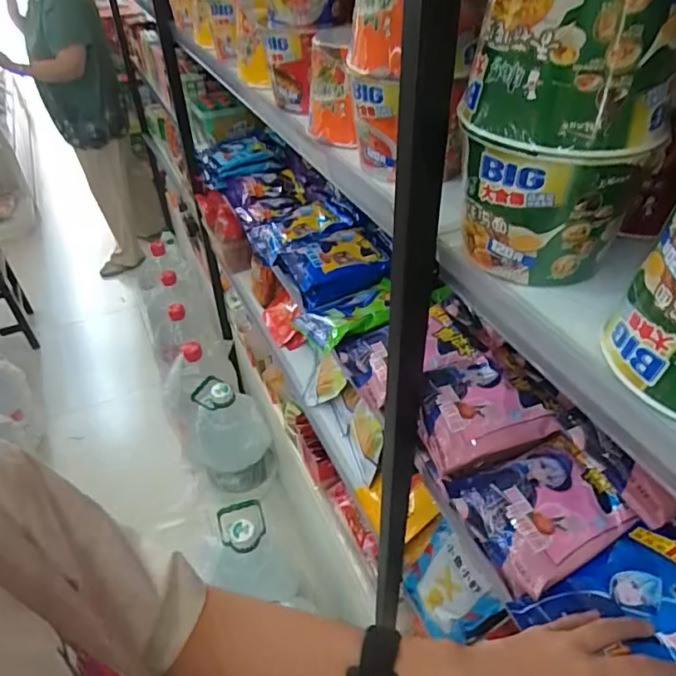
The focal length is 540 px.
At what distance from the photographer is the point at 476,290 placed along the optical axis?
1.533 ft

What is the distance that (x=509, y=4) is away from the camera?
33.3 cm

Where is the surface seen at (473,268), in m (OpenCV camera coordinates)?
(0.114, -0.059, 0.454)

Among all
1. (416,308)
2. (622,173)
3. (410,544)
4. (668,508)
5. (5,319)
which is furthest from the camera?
(5,319)

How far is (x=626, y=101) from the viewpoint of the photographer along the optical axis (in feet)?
1.080

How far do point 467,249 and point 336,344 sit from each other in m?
0.336

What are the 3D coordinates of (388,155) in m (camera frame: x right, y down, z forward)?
(0.052, -0.187, 0.556)

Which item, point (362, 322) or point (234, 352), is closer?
point (362, 322)

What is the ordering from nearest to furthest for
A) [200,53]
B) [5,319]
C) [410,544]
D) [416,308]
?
[416,308], [410,544], [200,53], [5,319]

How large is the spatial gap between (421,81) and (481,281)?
0.164 meters

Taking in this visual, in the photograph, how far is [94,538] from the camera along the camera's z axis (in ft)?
1.048

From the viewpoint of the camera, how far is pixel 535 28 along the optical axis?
32.1 centimetres

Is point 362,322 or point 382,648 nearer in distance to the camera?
point 382,648

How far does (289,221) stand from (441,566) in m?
0.649

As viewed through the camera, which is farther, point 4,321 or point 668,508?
point 4,321

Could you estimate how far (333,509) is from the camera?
1254 mm

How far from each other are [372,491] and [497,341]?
0.451 metres

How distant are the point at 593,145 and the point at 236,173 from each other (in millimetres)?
1048

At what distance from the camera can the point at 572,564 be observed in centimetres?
48.3

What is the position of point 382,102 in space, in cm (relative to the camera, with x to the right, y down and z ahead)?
(4.4, -23.0, 52.8)

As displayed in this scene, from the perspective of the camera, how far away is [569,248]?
1.310ft

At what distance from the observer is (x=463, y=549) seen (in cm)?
71.2

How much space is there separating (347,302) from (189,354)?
106.0 cm
